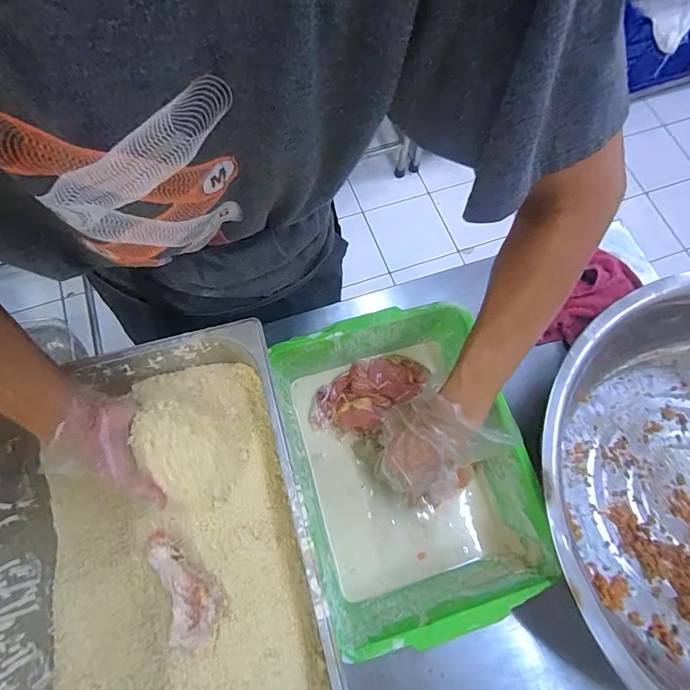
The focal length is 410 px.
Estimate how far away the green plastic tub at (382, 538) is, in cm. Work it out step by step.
Opposite edges: (372, 312), (454, 636)
True size ≈ 43.1 cm
Apparent size = √((454 - 372)² + (636 - 312)²) = 334 px
Depth = focal length × true size / apparent size = 410 × 43.1 / 334 = 52.9 cm
